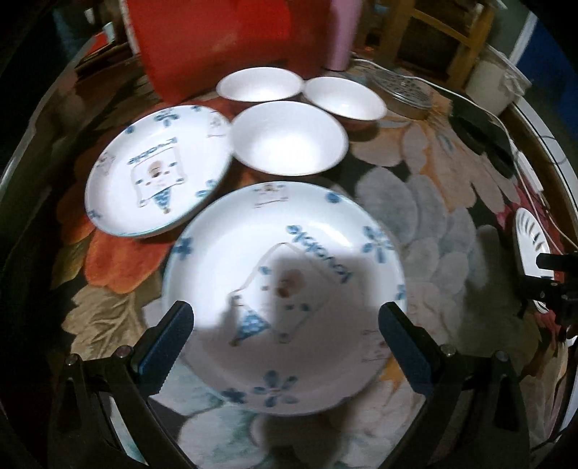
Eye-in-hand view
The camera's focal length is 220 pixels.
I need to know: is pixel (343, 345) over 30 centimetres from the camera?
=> Nope.
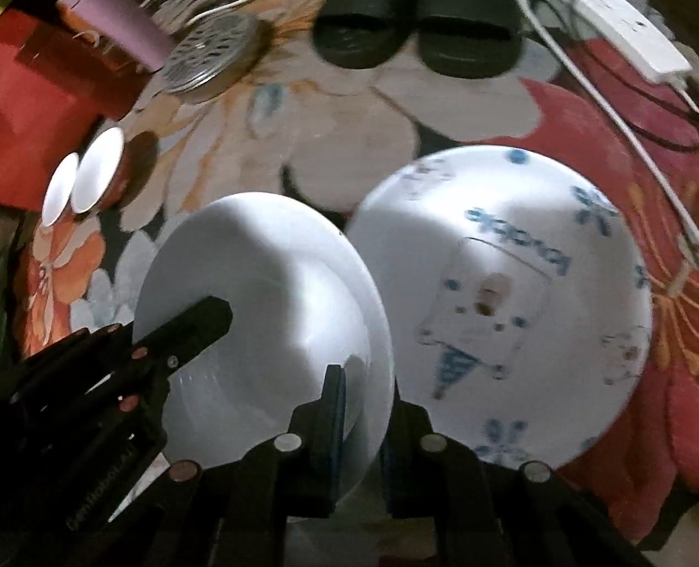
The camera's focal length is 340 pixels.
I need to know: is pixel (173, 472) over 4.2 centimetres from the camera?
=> Yep.
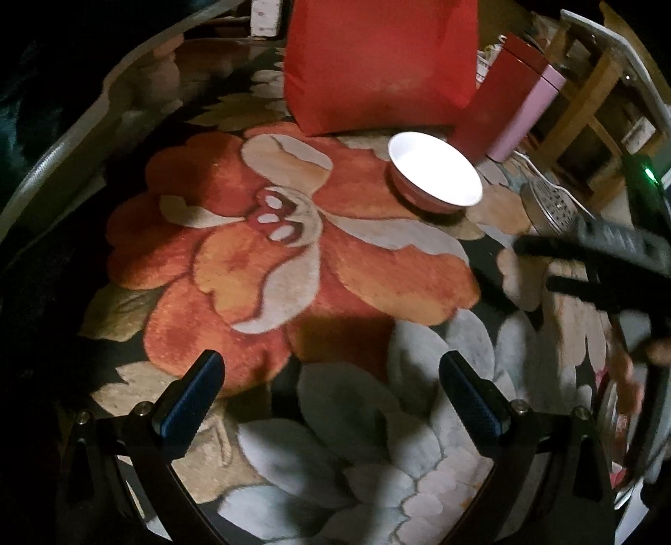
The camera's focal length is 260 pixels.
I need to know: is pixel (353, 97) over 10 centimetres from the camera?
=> Yep.
